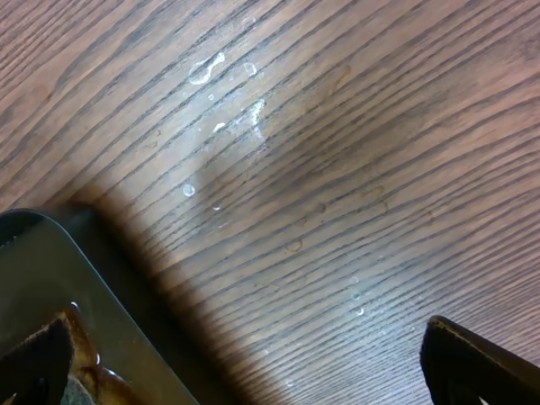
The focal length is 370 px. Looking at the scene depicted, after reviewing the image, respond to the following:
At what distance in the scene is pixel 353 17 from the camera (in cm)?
17.5

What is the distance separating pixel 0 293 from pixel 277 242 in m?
0.173

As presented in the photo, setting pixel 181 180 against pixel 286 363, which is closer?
pixel 181 180

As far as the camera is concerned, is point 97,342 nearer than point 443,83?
No

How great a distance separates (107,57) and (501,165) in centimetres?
20.8

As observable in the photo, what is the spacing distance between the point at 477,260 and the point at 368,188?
7.3cm

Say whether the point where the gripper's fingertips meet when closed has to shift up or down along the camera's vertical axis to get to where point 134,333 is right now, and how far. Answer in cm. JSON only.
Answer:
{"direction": "down", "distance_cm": 4.5}

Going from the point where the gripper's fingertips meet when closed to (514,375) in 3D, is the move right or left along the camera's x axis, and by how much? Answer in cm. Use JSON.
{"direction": "right", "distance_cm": 5.0}

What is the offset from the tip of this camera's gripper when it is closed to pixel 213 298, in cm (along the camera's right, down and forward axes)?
(-2.7, 2.2, 12.0)

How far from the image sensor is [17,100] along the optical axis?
186 mm

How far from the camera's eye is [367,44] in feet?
0.583

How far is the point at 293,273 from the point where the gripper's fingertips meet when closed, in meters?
0.116

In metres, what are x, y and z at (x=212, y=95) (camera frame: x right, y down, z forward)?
(-0.030, -0.055, 0.185)

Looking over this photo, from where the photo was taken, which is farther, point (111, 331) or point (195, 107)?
point (111, 331)

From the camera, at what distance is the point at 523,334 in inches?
8.52

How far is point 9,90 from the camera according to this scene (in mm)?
185

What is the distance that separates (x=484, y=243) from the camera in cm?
20.3

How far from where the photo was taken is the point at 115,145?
192 millimetres

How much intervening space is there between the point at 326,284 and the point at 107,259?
0.121 metres

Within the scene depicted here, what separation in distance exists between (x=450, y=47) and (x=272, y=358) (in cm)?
19.4

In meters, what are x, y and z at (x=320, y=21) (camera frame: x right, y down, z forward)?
(0.024, -0.086, 0.175)

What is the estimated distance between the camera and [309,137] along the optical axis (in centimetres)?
18.9

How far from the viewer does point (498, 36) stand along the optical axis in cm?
17.6

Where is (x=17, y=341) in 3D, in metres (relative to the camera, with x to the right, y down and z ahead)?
(-0.052, 0.029, 0.071)

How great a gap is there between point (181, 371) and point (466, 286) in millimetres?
164
